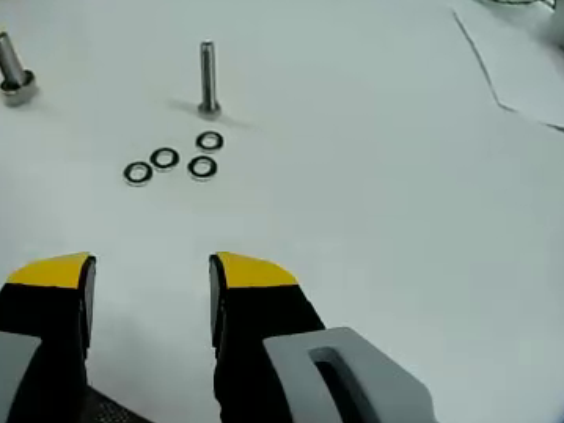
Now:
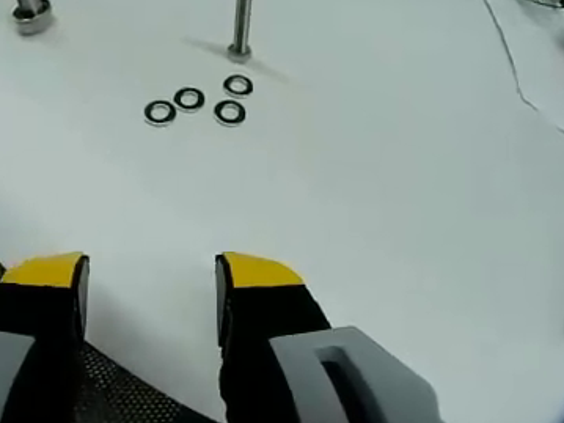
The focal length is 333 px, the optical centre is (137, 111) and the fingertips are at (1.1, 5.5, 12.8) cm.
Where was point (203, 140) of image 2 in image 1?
[179, 195]
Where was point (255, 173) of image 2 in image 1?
[229, 220]
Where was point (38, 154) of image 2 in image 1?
[29, 217]
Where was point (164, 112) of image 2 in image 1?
[141, 172]
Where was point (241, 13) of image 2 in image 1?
[206, 73]
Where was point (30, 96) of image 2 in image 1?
[19, 164]
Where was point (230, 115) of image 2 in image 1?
[202, 170]
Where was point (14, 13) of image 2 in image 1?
[1, 86]
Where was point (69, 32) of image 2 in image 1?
[53, 101]
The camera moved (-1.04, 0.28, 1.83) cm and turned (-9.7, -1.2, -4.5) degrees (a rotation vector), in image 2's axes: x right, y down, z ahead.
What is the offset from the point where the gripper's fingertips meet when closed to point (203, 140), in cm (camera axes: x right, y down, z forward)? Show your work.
Same point in image 1: (179, 195)
Lens distortion: small
With the camera's turn undone = (179, 195) rotated by (9.7, 1.2, 4.5) degrees = (180, 140)
Parallax in x = 180 − 203 = -23 px
Pixels from centre = 180 − 137 = 43 px
Depth = (focal length × move right − pixels from centre × move ahead) / parallax = (333 × (-1.04) − 43 × 1.83) / (-23) = (-346.32 − 78.69) / (-23) = -425.01 / (-23) = 18.5 cm
Right of the camera = (x − centre x) × depth / focal length = (203 − 137) × 18.5 / 333 = 3.7 cm
Down from the camera = (y − centre y) × depth / focal length = (140 − 111) × 18.5 / 333 = 1.6 cm
Offset = (right, down, depth) − fingertips = (3.7, 1.6, 18.5) − (1.1, 5.5, 12.8) = (2.6, -3.9, 5.7) cm
Between the fingers? no
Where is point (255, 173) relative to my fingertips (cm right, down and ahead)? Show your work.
Same point in image 1: (229, 220)
Lens distortion: small
With the camera's turn undone = (229, 220) rotated by (9.7, 1.2, 4.5) degrees = (226, 168)
Parallax in x = 226 − 255 = -29 px
Pixels from centre = 226 − 137 = 89 px
Depth = (focal length × move right − pixels from centre × move ahead) / parallax = (333 × (-1.04) − 89 × 1.83) / (-29) = (-346.32 − 162.87) / (-29) = -509.19 / (-29) = 17.6 cm
Right of the camera ≈ 6.6 cm
Down from the camera ≈ 3.5 cm
Offset = (right, down, depth) − fingertips = (6.6, 3.5, 17.6) − (1.1, 5.5, 12.8) = (5.5, -2.0, 4.8) cm
Between the fingers? no
